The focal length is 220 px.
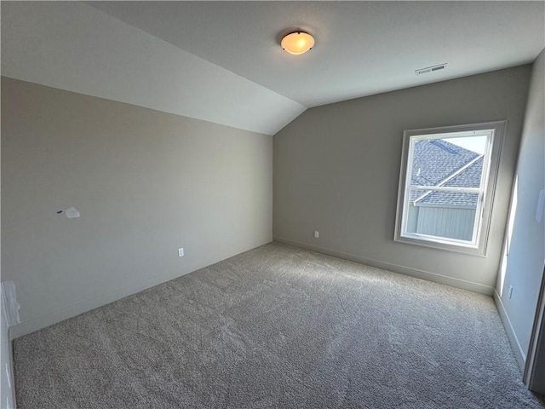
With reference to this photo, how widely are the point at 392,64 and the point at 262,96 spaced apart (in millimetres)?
1664

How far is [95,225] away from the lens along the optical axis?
236 centimetres

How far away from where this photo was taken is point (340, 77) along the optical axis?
263cm

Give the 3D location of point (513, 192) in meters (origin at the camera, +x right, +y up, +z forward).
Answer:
(2.58, 0.13, 2.36)

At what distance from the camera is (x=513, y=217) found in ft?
7.42

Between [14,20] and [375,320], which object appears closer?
[14,20]

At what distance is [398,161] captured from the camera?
3.11 meters

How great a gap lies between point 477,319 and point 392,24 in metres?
2.84

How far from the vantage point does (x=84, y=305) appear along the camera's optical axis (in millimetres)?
2338

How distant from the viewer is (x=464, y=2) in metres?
1.48

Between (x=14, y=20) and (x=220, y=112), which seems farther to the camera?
(x=220, y=112)

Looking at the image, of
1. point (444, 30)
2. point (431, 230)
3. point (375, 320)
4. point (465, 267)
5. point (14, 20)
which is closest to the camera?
point (14, 20)

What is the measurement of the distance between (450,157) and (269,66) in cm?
272

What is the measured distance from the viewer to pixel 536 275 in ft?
5.28

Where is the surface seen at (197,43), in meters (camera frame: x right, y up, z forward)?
(-0.67, 1.45, 1.99)

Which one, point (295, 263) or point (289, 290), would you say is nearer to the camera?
point (289, 290)

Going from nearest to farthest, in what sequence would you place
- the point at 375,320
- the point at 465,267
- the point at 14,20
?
the point at 14,20 < the point at 375,320 < the point at 465,267

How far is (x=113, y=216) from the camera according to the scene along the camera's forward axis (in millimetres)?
2490

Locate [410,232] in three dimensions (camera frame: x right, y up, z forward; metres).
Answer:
(2.05, -0.41, 3.30)

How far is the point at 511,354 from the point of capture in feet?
5.95

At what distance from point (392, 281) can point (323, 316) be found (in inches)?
51.7

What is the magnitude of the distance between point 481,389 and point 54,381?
298 cm

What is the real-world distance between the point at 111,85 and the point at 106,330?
236cm
